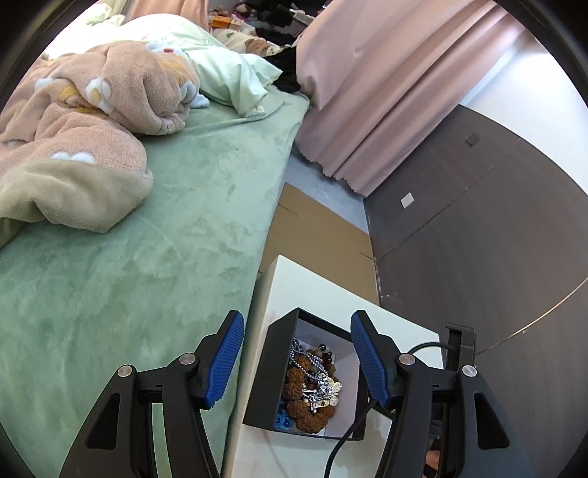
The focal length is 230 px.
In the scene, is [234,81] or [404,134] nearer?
[234,81]

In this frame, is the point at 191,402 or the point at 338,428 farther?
the point at 338,428

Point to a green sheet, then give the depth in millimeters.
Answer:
[147, 239], 211 millimeters

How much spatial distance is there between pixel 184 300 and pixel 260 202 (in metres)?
0.21

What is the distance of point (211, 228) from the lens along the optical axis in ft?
0.90

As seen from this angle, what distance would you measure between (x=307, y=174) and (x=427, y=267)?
992mm

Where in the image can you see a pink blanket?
(74, 129)

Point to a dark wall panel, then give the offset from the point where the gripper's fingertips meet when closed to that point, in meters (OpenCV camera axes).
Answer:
[478, 239], offset (0.780, -0.103, 0.604)

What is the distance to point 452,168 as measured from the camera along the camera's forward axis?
3.276 feet

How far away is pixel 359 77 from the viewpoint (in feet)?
3.39

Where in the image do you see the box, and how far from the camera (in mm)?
(265, 375), 182 mm

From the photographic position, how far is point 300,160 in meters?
1.56

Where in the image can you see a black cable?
(340, 442)

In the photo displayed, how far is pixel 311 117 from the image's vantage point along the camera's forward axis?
1.28 metres

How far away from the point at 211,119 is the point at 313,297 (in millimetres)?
441

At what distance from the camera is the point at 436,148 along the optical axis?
116.7cm

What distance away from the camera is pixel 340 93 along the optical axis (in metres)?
1.14

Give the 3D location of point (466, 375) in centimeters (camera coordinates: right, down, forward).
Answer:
(6.4, 4.5, 5.8)

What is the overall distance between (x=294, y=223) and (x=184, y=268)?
92.2 centimetres

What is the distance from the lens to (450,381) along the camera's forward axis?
0.06m

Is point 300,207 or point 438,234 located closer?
point 438,234

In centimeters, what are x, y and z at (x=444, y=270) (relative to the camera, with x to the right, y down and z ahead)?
(66.3, 6.4, 85.0)
